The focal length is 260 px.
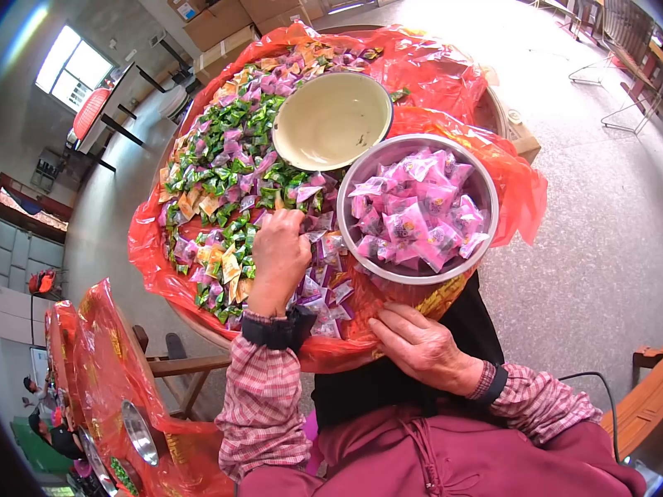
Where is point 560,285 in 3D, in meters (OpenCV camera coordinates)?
(0.928, 0.151, 0.715)

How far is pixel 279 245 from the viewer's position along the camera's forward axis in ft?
0.982

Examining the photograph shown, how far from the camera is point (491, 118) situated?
0.362 metres

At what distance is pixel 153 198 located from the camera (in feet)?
1.819

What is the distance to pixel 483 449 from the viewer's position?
17.4 centimetres

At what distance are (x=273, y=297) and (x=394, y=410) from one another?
24.2cm

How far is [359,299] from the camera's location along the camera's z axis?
36.3cm

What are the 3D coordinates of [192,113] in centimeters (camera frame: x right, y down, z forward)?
(-44.3, -41.9, 62.9)

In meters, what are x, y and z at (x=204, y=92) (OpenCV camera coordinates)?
(-0.410, -0.488, 0.619)

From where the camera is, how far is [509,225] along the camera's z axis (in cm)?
34.6

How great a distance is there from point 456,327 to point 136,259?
26.99 inches

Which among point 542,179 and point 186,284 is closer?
point 542,179

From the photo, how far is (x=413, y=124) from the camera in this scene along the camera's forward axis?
404 mm

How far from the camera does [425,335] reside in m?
0.269

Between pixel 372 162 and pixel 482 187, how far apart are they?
0.166 metres

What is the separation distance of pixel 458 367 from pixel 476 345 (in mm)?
118

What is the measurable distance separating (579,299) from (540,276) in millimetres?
243

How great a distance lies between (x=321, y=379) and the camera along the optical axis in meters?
0.494

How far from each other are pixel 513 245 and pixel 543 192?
0.654m
